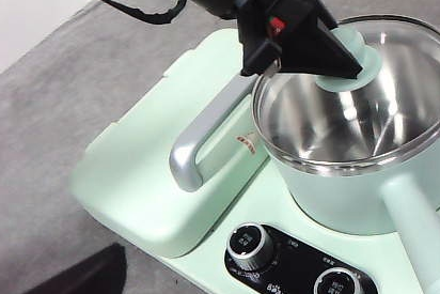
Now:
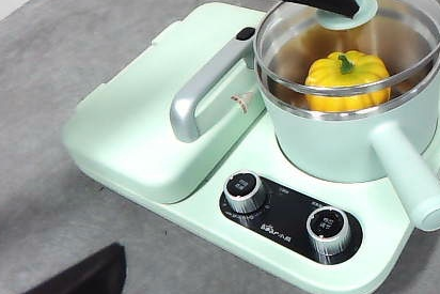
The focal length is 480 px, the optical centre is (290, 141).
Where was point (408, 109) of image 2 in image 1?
[426, 159]
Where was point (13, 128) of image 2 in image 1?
[36, 165]
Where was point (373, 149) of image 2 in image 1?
[385, 206]
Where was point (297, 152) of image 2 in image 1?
[305, 202]
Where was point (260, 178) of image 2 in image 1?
[266, 229]
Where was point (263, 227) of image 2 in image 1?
[269, 287]
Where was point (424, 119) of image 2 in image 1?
out of view
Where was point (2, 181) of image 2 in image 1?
[24, 221]
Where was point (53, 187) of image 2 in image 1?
[71, 229]
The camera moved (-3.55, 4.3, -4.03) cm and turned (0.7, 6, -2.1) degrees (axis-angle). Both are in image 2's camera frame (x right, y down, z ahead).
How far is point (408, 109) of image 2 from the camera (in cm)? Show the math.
Match in image 1: (426, 159)
Lens distortion: small
With the camera's turn undone = (426, 159) rotated by (-0.7, -6, 2.1) degrees = (372, 168)
Shift in y = 168 − 109 = 59 px
Pixels from centre = 168 − 141 = 27 px
Depth = (focal length × move down − pixels from centre × move ahead) / shift = (480 × 4.3 − 27 × (-4.03)) / 59 = (2064 − (-108.81)) / 59 = 2172.81 / 59 = 36.8 cm
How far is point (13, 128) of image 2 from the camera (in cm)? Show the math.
Match in image 1: (36, 165)
Lens distortion: small
With the camera's turn undone = (36, 165) rotated by (-0.7, -6, 2.1) degrees = (-33, 162)
Shift in x = -33 − 13 = -46 px
Pixels from centre = -33 − 290 = -323 px
Depth = (focal length × move right − pixels from centre × move ahead) / shift = (480 × (-3.55) − (-323) × (-4.03)) / (-46) = (-1704 − 1301.69) / (-46) = -3005.69 / (-46) = 65.3 cm
